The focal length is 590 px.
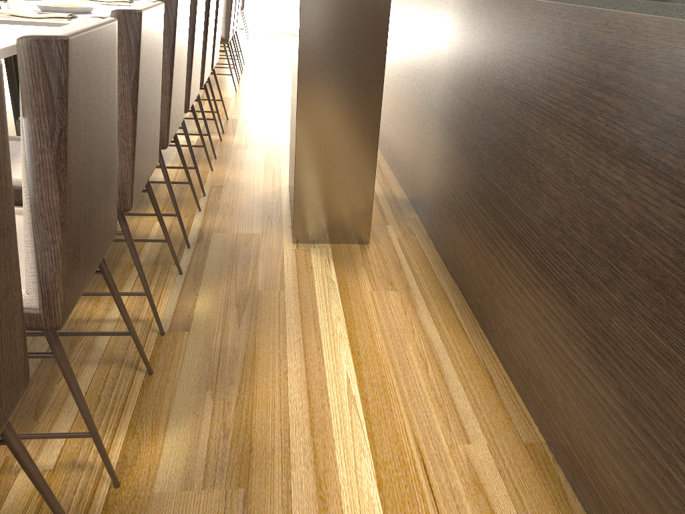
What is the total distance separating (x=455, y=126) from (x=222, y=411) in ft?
4.33

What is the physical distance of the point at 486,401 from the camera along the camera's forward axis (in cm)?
157

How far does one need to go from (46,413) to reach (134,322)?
421 mm

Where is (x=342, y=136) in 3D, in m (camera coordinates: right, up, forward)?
(0.00, 0.36, 2.23)

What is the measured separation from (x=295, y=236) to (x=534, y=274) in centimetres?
110

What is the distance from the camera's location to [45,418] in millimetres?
1416

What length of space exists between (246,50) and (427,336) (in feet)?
21.1

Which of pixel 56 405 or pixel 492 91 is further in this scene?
pixel 492 91

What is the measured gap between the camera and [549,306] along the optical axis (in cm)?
144

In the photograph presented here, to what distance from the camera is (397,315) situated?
76.4 inches

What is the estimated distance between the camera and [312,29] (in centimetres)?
206

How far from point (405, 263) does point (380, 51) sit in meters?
0.79

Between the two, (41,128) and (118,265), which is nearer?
(41,128)

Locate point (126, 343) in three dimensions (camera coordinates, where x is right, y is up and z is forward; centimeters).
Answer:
(-62, -32, 171)

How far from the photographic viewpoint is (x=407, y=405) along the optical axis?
5.05 feet

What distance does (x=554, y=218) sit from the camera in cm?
142

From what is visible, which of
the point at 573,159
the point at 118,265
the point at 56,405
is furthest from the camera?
the point at 118,265

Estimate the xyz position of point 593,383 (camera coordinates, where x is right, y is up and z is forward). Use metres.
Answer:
(0.52, -0.32, 1.24)

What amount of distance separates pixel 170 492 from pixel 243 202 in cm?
167

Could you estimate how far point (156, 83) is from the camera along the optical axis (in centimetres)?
174

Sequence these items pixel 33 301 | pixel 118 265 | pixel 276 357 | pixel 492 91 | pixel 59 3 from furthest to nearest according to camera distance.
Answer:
1. pixel 59 3
2. pixel 118 265
3. pixel 492 91
4. pixel 276 357
5. pixel 33 301

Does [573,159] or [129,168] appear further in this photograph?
[129,168]

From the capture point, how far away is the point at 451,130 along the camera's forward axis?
7.36 ft
